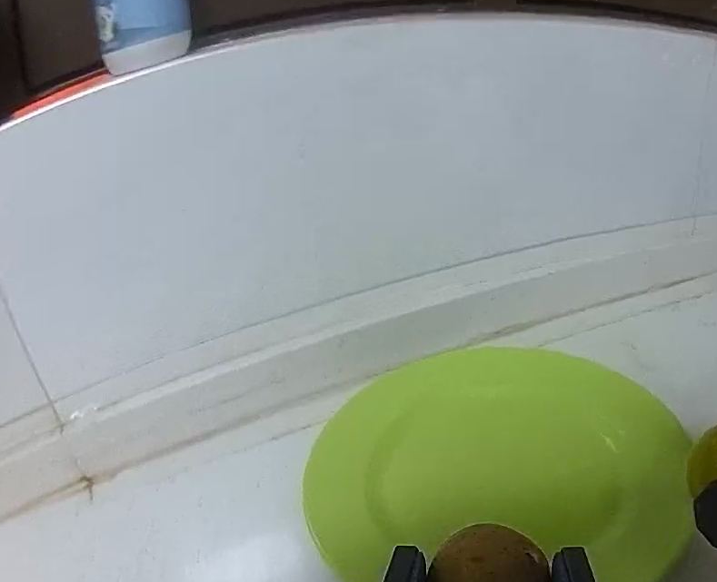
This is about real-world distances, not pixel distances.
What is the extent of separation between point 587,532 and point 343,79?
296 millimetres

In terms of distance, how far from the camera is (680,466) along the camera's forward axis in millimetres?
249

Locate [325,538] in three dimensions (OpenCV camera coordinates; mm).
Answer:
(-19, 118, 253)

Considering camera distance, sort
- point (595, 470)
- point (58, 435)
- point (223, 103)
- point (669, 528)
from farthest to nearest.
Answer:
point (58, 435) > point (223, 103) > point (595, 470) > point (669, 528)

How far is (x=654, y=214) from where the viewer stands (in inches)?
17.80

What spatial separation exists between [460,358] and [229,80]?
0.773 ft

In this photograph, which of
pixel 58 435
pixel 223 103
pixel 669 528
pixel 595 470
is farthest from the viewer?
pixel 58 435

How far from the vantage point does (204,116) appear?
31.7 cm

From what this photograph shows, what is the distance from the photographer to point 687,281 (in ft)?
1.540

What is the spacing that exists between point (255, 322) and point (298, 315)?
30 mm

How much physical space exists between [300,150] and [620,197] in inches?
10.55

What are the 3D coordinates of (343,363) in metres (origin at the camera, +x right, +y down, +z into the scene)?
(-0.011, 0.051, 0.392)

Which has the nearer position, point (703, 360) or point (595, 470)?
point (595, 470)

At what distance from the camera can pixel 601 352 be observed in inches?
15.15

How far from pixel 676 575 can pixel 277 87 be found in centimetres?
34.6

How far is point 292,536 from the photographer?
28.0 centimetres

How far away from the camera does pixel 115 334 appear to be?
34.6 cm

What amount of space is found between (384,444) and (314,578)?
9.5 centimetres

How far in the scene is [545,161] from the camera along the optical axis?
399 millimetres

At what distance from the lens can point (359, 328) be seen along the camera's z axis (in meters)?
0.389

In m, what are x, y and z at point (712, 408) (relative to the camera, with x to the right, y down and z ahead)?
(0.232, 0.070, 0.309)

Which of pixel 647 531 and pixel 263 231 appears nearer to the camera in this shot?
pixel 647 531

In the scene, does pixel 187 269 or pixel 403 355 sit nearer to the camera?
pixel 187 269
